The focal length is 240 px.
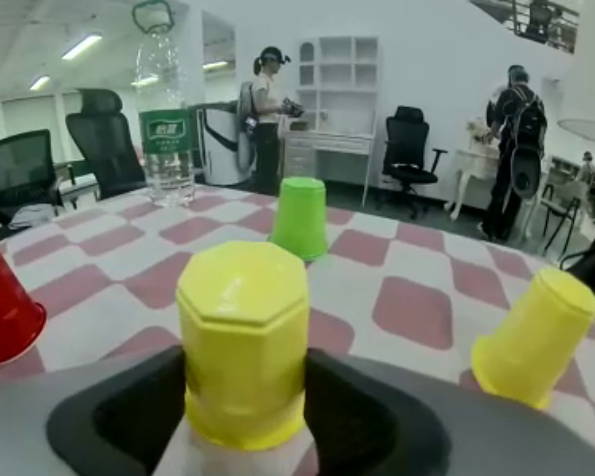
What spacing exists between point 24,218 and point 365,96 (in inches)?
132.63

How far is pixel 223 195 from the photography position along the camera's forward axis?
0.46 m

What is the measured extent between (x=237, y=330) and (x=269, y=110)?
7.426ft

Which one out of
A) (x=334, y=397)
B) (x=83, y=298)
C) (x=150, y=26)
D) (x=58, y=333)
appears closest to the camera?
(x=334, y=397)

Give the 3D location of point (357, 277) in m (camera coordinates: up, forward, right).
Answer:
(-0.040, 0.248, 0.061)

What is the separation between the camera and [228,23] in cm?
264.4

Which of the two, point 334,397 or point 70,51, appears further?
point 70,51

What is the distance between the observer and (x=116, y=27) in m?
2.31

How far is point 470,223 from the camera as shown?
260.6cm

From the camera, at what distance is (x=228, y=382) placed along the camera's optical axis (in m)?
0.07

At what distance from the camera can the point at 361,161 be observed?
310.7 centimetres

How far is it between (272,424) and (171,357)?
47 millimetres

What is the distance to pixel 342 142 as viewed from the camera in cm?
244.5

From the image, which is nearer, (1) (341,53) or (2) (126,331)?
(2) (126,331)

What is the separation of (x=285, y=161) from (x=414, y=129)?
156.7cm

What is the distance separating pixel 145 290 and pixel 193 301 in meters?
0.16

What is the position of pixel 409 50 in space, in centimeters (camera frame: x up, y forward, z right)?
(211.1, 232.5, 138.3)

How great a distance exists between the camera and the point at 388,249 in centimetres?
31.0

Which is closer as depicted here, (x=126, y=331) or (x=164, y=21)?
(x=126, y=331)

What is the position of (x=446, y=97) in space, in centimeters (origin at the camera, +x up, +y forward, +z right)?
(157.9, 245.5, 178.6)

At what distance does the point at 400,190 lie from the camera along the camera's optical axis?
300.2cm

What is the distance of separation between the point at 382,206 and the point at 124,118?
8.794 feet

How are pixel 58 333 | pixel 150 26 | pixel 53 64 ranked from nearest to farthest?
pixel 58 333 → pixel 150 26 → pixel 53 64
